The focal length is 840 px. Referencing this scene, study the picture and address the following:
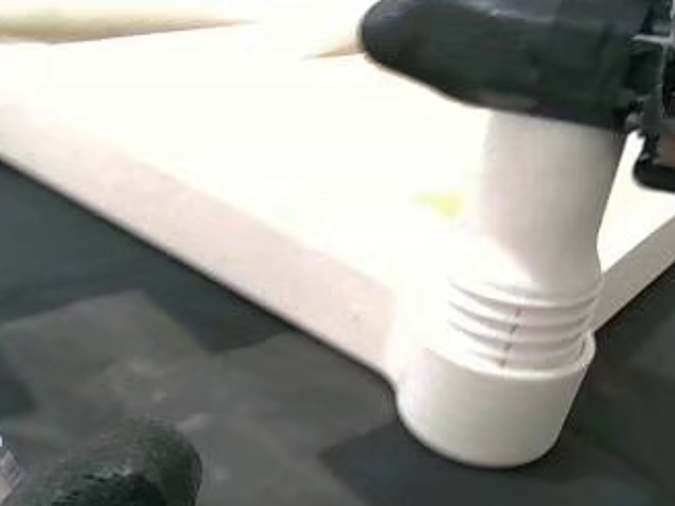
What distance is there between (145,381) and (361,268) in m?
0.083

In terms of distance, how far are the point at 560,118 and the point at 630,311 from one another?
0.182m

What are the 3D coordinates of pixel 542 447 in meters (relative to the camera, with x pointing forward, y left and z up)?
(0.256, -0.065, -0.061)

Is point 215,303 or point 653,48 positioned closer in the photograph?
point 653,48

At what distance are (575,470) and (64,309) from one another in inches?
7.71

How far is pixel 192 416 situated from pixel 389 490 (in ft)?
0.228

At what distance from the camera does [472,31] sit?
0.196 metres

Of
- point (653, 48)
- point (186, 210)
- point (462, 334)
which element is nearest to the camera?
point (653, 48)

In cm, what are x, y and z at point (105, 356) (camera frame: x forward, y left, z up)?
(29.7, 8.1, -3.7)

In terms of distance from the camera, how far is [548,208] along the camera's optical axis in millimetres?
216

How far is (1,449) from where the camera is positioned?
0.255m

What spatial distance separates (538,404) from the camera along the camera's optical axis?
24.5 cm

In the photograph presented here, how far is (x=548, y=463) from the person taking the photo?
259 mm

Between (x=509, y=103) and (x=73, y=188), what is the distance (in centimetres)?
26.0

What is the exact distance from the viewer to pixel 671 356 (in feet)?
1.059

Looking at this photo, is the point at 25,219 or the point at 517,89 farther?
the point at 25,219

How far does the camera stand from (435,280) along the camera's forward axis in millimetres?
260

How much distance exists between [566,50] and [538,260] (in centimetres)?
6.3

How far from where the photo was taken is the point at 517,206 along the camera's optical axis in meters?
0.220

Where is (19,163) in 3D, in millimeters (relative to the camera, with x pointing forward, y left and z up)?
(429, 155, 43)

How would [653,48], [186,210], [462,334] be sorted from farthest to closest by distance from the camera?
[186,210] > [462,334] > [653,48]

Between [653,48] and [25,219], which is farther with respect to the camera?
[25,219]

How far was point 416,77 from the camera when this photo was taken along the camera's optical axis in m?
0.215
